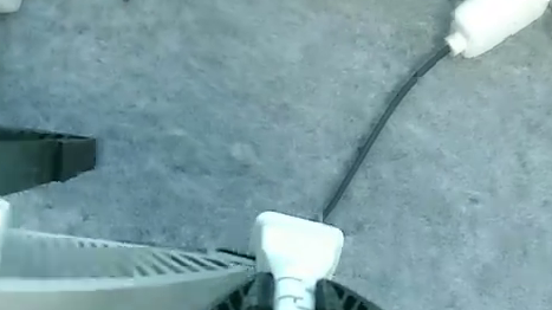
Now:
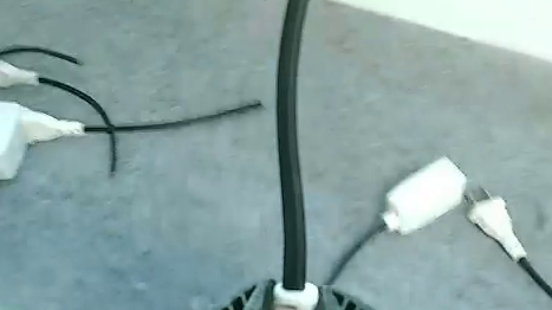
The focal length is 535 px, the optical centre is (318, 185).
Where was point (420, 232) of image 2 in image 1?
[491, 54]
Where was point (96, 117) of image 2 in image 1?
out of view
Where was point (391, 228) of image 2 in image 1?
[457, 53]
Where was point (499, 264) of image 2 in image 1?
out of view
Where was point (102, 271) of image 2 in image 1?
[134, 116]
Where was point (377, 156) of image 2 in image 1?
out of view
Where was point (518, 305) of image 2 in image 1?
out of view
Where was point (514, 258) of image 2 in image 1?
out of view
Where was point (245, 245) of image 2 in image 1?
[286, 81]
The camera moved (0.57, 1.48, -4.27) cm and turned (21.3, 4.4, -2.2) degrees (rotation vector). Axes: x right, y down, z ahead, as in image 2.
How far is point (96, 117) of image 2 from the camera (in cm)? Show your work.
In image 1: out of view, so can't triangulate
Depth by eye ≈ 41.9 cm
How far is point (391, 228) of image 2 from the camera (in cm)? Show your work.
In image 1: (457, 53)
Lens distortion: small
Corrected for the turn = (457, 53) rotated by (-21.3, -4.4, 2.2) degrees = (412, 260)
Disparity in y = 260 - 228 = 32 px
Pixels from centre = 260 - 185 = 75 px
Depth = (focal length · move down - pixels from centre · move ahead) / disparity = (535 · 1.48 - 75 · (-4.27)) / 32 = (791.8 - (-320.25)) / 32 = 1112.05 / 32 = 34.8 cm
